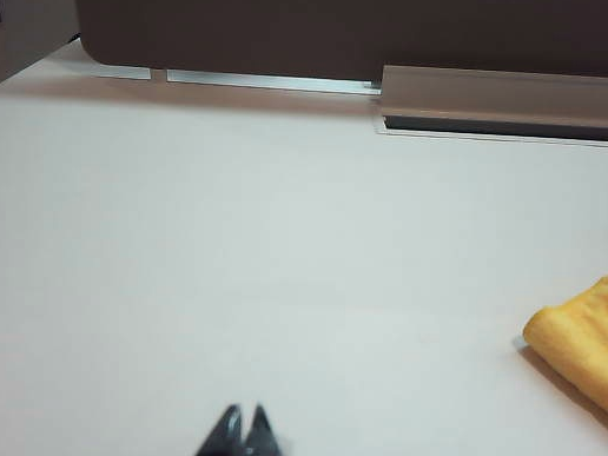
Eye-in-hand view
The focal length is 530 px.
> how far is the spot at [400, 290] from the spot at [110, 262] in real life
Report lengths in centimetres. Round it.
21cm
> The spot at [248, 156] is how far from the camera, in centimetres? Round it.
57cm
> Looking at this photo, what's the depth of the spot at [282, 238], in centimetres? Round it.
43cm
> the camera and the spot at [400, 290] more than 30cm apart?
yep
